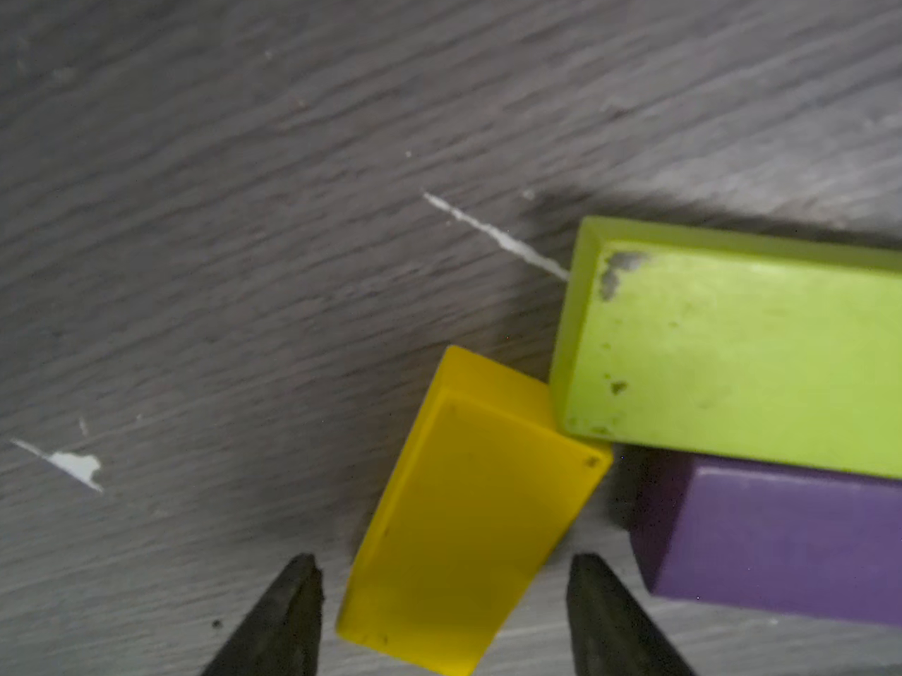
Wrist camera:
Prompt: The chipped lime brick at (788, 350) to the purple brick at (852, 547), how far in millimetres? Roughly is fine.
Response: A straight line from the chipped lime brick at (788, 350) to the purple brick at (852, 547) would be 38 millimeters long.

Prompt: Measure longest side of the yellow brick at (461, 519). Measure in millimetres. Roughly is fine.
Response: The maximum extent of the yellow brick at (461, 519) is roughly 60 millimeters.

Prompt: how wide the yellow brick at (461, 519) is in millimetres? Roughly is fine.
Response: The yellow brick at (461, 519) has a width of 31 millimeters.

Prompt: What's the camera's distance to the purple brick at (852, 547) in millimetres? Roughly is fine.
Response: In camera coordinates, the purple brick at (852, 547) has a depth of 77 millimeters.

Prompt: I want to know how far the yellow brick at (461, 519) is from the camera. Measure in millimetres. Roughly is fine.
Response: The range from the camera to the yellow brick at (461, 519) is 81 millimeters.

